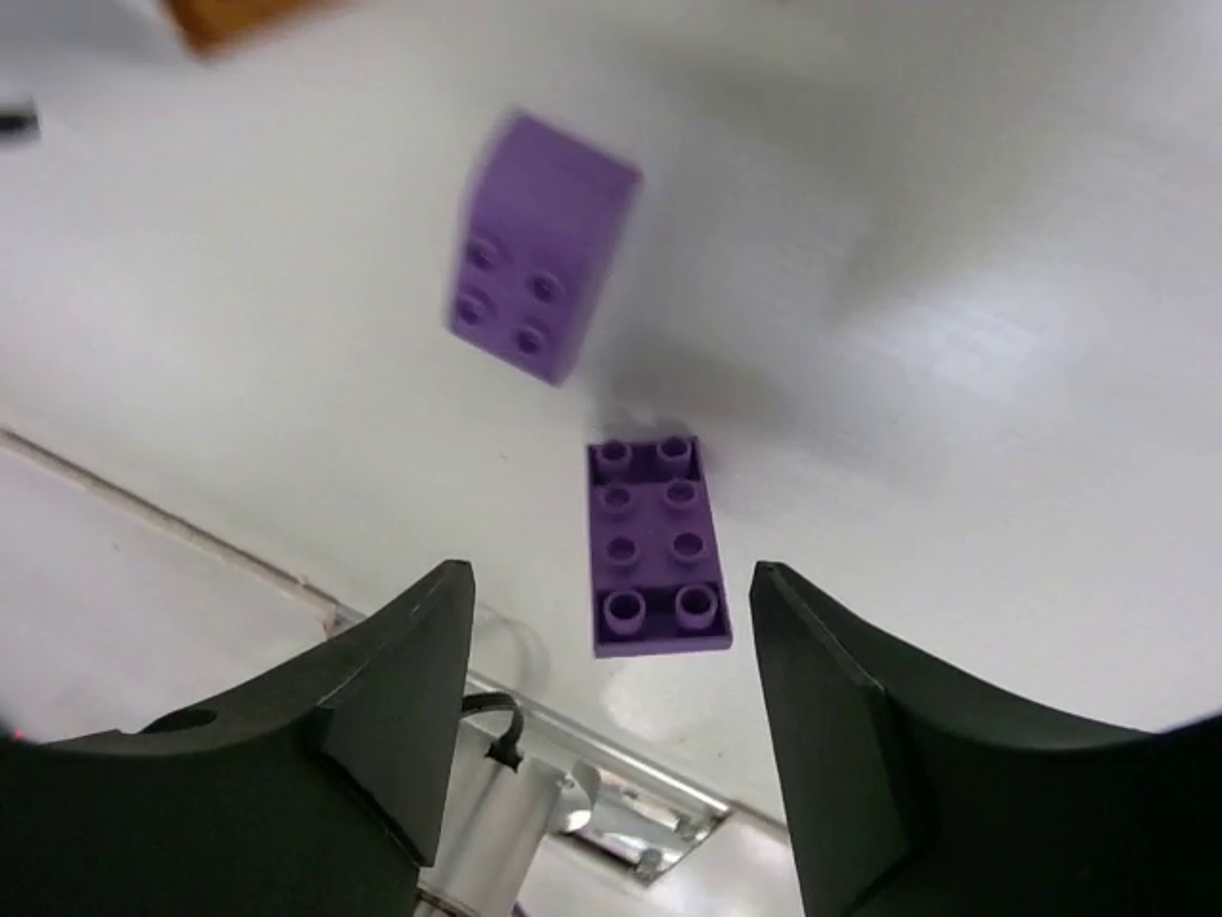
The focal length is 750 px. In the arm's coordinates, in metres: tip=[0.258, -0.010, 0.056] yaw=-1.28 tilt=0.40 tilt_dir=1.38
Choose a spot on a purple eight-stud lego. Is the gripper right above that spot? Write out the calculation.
Purple eight-stud lego: at (655, 568)
Spot straight below the gripper: (701, 399)
Gap right in the image: about 0.003 m
Gap up in the image: about -0.020 m
Image right, in the arm's axes = (cos(yaw), sin(yaw)) = (cos(-1.28), sin(-1.28)) = (0.287, -0.958)
Image up, in the arm's axes = (-sin(yaw), cos(yaw)) = (0.958, 0.287)
Move = gap right * image right + gap up * image up = 0.003 * (0.287, -0.958) + (-0.020) * (0.958, 0.287) = (-0.018, -0.009) m
Goal = tip + move = (0.258, -0.010) + (-0.018, -0.009) = (0.240, -0.019) m
Length of the move = sqrt((-0.018)^2 + (-0.009)^2) = 0.02012 m
Lined up (within 0.02 m)? 0.02012 >= 0.02, so no
